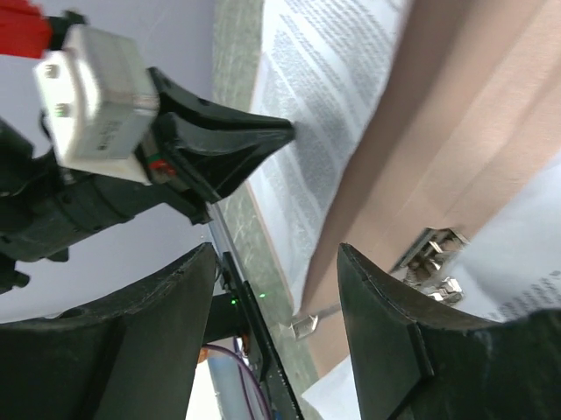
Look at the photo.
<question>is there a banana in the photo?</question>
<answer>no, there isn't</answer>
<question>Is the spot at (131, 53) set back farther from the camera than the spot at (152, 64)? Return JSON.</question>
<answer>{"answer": false}</answer>
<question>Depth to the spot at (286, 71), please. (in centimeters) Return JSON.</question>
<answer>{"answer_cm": 28.3}</answer>
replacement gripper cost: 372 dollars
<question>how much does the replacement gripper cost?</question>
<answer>the replacement gripper costs 372 dollars.</answer>
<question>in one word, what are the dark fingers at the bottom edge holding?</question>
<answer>nothing</answer>
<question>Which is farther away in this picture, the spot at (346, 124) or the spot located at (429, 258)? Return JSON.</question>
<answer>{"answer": "spot at (346, 124)"}</answer>
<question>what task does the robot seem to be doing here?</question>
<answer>reaching for a small metal object</answer>
